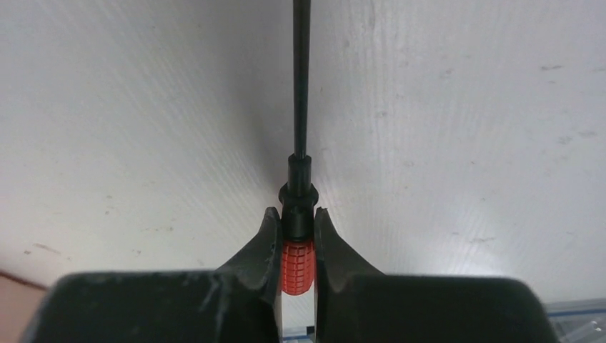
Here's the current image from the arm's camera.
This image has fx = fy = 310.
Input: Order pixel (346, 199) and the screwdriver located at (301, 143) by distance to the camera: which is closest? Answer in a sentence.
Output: It's the screwdriver located at (301, 143).
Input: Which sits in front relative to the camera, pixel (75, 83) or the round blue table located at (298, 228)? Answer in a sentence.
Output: I'd need a view that shows the round blue table, and this one doesn't.
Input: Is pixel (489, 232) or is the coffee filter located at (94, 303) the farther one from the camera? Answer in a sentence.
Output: I can't see the coffee filter here.
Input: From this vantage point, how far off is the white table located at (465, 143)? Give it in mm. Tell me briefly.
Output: Roughly 143 millimeters from the viewpoint.
